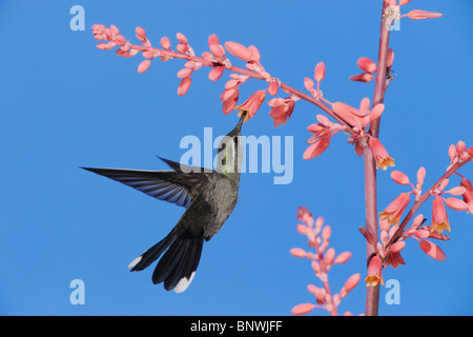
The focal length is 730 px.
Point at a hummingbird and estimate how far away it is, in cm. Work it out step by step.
Location: (197, 202)
Endpoints: (152, 282), (243, 112)
Span in the image = √((243 - 152)² + (282 - 112)²) = 193 px
Real span ≈ 10.8 cm
Distance = focal length × real span / span in the image = 730 × 10.8 / 193 = 40.8 cm
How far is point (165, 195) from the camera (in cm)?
41.1
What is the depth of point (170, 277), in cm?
39.2
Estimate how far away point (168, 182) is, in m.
0.41
